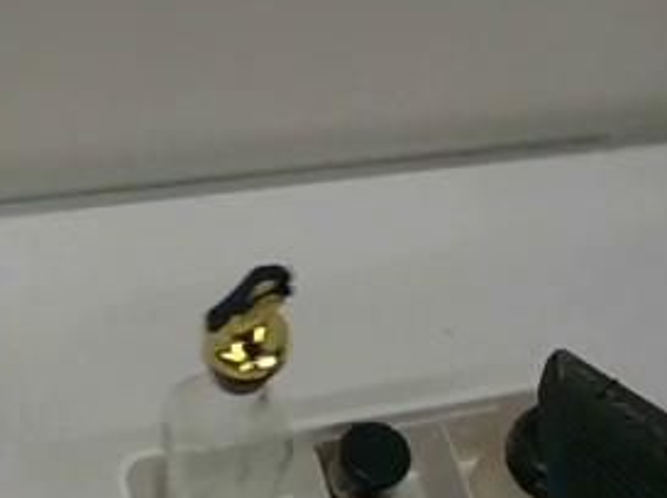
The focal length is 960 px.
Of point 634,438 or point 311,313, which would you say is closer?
point 634,438

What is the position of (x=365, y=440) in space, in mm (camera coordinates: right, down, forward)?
(17, 107, 537)

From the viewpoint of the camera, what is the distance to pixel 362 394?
2.236 ft

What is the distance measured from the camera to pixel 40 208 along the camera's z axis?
71.8cm

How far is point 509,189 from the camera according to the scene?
0.834 m

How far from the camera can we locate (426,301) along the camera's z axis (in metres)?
0.743

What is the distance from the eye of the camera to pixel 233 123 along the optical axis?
2.391 ft

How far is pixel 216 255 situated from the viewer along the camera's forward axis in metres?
0.727

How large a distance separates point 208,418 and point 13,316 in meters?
0.302

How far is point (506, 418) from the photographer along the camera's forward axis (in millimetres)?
614

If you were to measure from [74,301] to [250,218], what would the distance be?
155 millimetres

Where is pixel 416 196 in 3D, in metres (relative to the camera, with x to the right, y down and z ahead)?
(0.068, -0.044, 0.805)

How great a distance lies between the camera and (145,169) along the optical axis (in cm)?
74.1

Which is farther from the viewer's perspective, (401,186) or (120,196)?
(401,186)

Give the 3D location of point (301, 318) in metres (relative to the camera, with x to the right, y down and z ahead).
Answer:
(-0.024, 0.051, 0.709)

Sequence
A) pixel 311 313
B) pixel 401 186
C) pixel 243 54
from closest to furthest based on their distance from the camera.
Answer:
pixel 243 54 < pixel 311 313 < pixel 401 186

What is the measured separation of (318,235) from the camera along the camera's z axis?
760mm

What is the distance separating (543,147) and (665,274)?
0.156 meters

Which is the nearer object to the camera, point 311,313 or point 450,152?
point 311,313

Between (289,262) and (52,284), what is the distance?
6.99 inches

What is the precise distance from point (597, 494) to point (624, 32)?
0.728 metres

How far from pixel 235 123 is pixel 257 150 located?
4.1 centimetres

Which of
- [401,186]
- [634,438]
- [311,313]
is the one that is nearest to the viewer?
[634,438]
